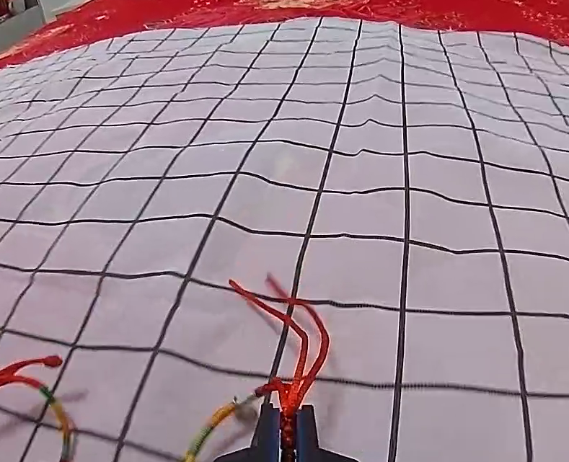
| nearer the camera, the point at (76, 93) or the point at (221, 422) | the point at (221, 422) |
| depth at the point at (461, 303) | 174 millimeters |
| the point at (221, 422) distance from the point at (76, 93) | 393 millimeters |
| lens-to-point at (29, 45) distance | 756 millimeters |
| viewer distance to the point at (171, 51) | 468 millimeters |
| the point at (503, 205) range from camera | 223 millimeters |
